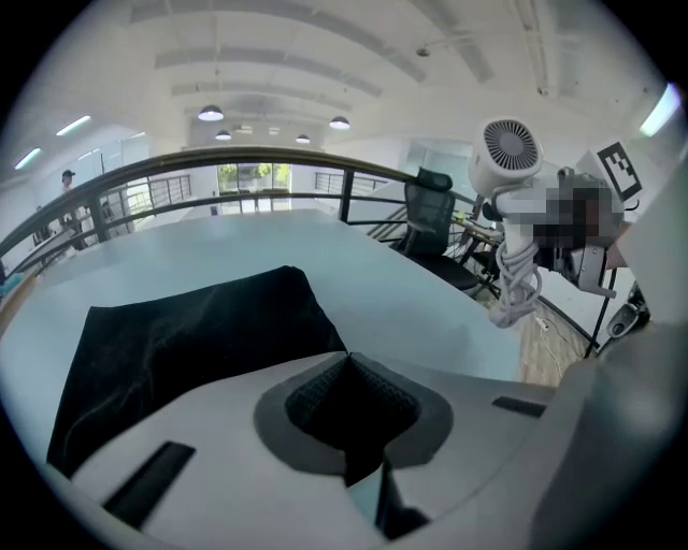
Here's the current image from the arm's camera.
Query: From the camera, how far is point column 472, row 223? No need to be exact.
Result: 160 centimetres
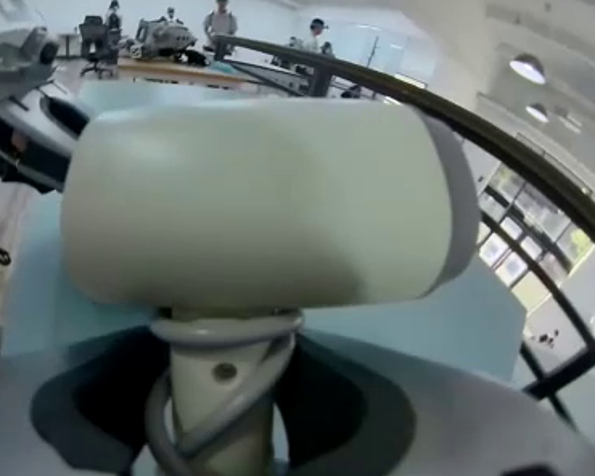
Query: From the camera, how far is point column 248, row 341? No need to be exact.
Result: 7 centimetres
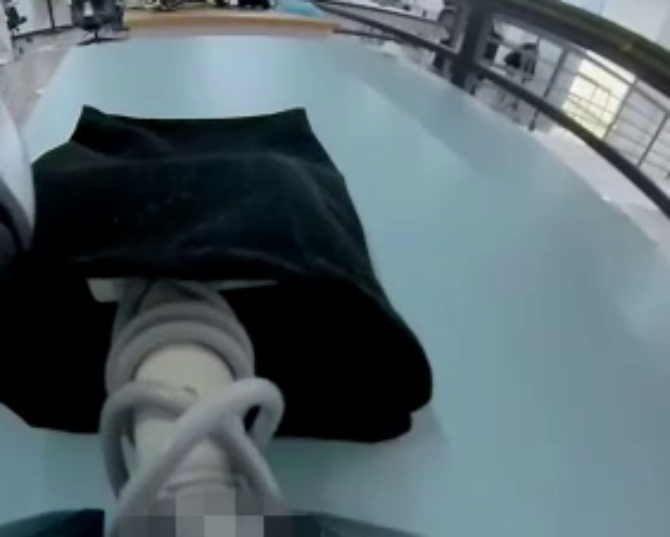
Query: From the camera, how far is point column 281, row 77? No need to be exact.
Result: 59 centimetres
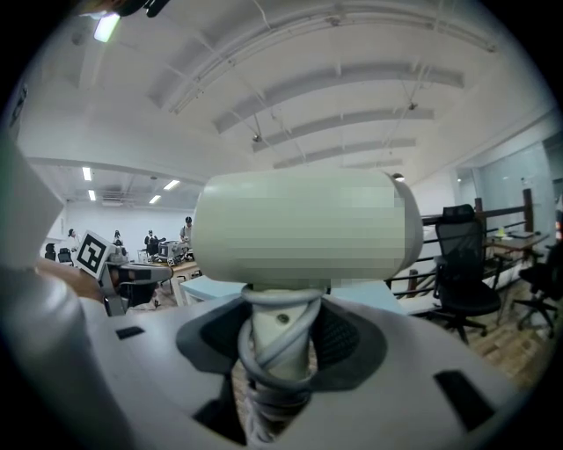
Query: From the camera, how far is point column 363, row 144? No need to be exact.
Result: 407 centimetres
